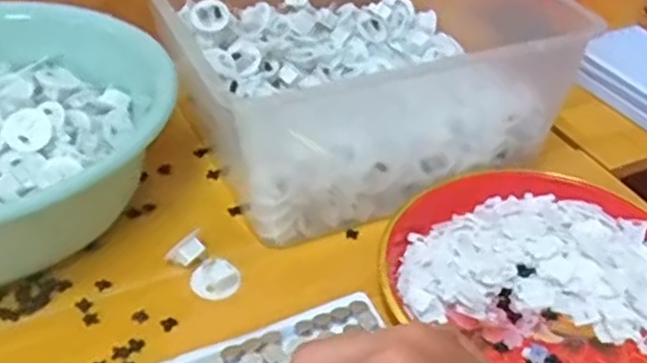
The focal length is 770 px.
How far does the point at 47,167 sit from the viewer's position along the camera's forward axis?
1.895ft

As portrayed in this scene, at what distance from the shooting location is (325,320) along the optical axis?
449 mm

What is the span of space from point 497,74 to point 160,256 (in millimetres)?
294

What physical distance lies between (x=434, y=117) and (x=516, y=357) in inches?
9.01

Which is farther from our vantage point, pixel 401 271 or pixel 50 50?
pixel 50 50

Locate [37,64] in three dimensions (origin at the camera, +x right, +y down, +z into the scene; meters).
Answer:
(-0.229, -0.095, 0.648)

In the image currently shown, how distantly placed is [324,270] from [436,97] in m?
0.187

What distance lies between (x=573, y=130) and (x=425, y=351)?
46.6 centimetres

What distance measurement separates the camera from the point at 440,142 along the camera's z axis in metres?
0.580

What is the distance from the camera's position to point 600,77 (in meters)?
0.731

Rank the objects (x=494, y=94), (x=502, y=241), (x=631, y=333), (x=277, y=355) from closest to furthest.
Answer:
1. (x=277, y=355)
2. (x=631, y=333)
3. (x=502, y=241)
4. (x=494, y=94)

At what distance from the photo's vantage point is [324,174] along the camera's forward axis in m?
0.552

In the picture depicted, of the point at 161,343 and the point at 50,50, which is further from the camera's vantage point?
the point at 50,50

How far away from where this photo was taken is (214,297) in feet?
1.748

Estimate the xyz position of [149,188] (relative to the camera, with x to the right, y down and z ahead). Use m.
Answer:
(-0.136, 0.005, 0.627)

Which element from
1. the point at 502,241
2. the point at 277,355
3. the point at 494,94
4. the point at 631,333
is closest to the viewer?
the point at 277,355

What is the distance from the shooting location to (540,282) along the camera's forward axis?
1.729 feet

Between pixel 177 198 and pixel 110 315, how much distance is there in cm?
12.7

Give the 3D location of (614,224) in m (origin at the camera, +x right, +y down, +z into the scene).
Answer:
(0.219, 0.033, 0.563)

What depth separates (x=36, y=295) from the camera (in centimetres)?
53.3

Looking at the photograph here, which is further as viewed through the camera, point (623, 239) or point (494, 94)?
point (494, 94)

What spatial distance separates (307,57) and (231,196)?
157 mm

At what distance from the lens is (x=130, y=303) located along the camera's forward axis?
1.730 ft
